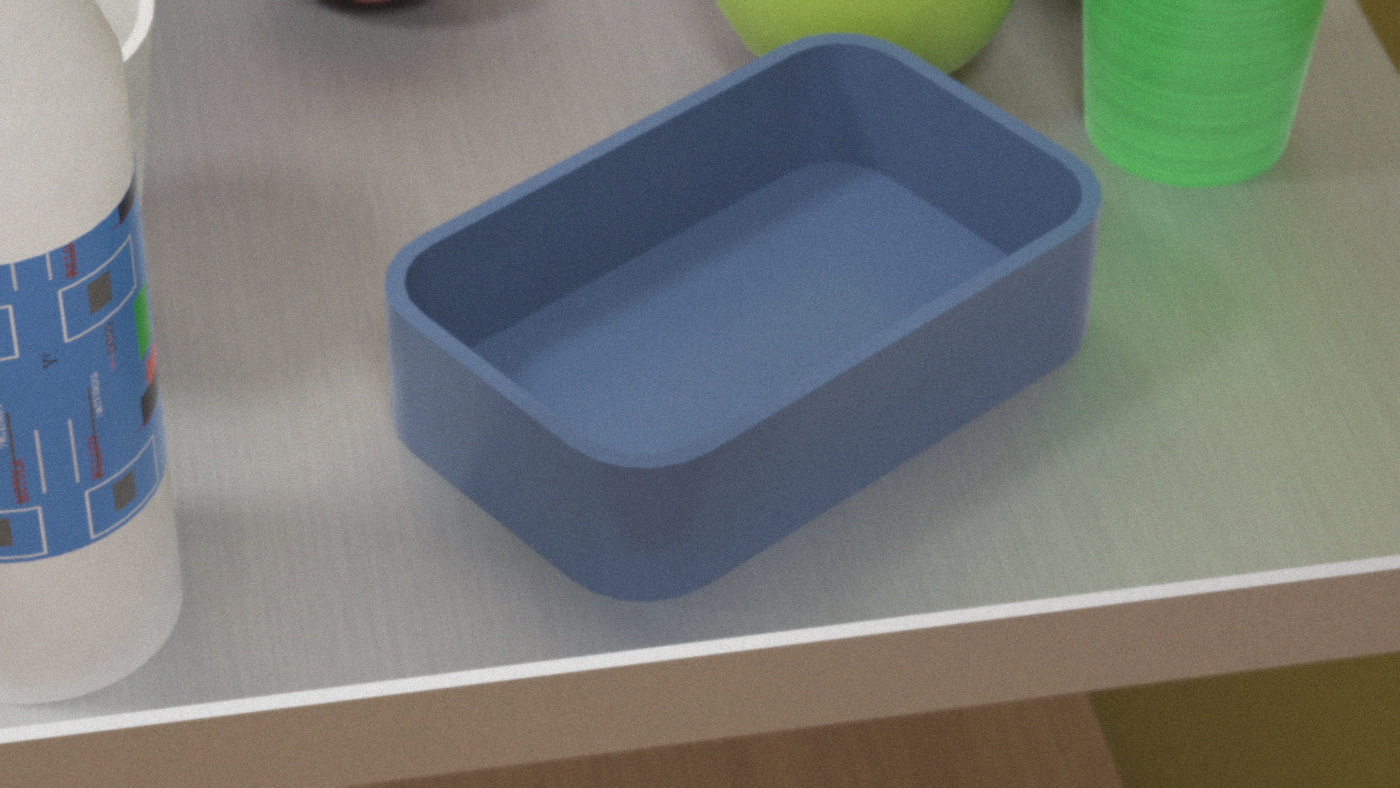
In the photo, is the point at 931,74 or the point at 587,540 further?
the point at 931,74

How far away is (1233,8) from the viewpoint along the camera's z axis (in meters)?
0.834

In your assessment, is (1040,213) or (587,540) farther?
(1040,213)

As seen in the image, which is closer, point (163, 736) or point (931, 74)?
point (163, 736)

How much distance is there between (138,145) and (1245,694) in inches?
38.02

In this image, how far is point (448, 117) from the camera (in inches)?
35.14

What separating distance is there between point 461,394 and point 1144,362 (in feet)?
0.538

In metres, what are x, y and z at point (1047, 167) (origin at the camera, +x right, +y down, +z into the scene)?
(0.080, -0.052, 0.823)

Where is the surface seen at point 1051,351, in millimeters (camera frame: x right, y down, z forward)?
(80, -10, 817)

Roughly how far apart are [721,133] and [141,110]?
0.464 ft

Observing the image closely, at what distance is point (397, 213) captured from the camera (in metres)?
0.863

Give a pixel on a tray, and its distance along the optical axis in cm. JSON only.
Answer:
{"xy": [736, 308], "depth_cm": 83.3}

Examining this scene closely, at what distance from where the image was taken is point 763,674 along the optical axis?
29.96 inches

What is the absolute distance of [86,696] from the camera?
0.739 metres

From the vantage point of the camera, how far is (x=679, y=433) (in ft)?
2.622

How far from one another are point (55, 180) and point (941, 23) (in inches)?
10.84

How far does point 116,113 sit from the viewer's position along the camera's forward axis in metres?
0.668

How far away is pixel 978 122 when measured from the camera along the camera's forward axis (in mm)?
835
